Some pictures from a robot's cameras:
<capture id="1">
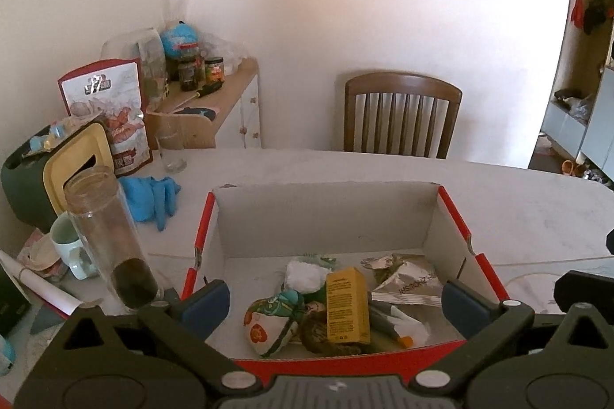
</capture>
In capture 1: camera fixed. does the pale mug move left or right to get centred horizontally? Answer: right
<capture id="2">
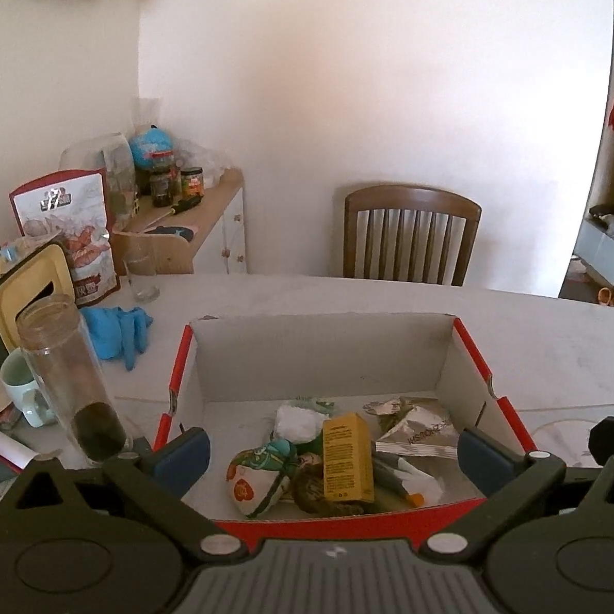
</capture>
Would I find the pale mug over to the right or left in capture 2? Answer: left
